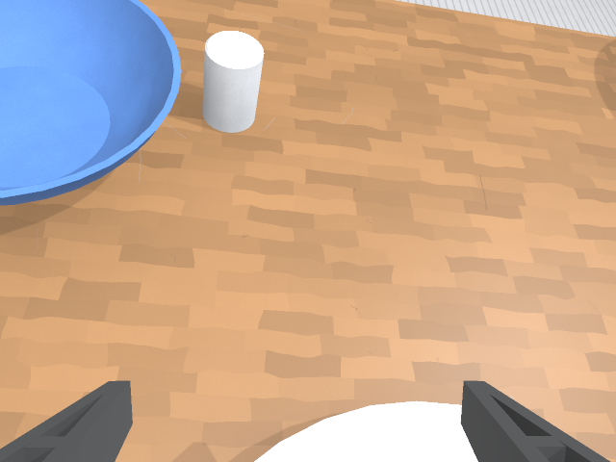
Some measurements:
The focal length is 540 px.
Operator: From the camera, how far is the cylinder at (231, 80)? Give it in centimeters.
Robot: 23.5cm.
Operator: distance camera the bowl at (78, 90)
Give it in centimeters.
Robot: 25.4cm.
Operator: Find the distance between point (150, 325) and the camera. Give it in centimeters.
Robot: Around 20.0cm.
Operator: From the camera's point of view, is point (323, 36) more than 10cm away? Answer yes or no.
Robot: Yes
